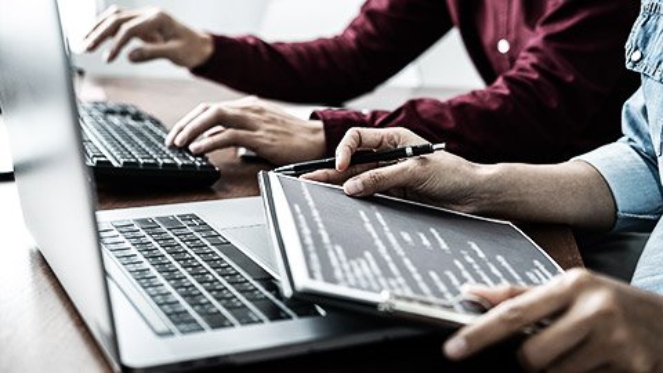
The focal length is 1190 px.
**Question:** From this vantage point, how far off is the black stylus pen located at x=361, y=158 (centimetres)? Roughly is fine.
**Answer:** 100 cm.

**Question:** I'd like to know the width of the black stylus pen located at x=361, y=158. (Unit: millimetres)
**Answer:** Probably around 11 mm.

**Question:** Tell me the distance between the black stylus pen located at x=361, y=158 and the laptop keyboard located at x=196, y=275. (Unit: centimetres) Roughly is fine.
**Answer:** roughly 23 cm

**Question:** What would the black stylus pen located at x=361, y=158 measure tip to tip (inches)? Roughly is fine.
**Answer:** I'd put the black stylus pen located at x=361, y=158 at 6 in.

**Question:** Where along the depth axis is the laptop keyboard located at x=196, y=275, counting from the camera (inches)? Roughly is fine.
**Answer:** It's about 33 in away.

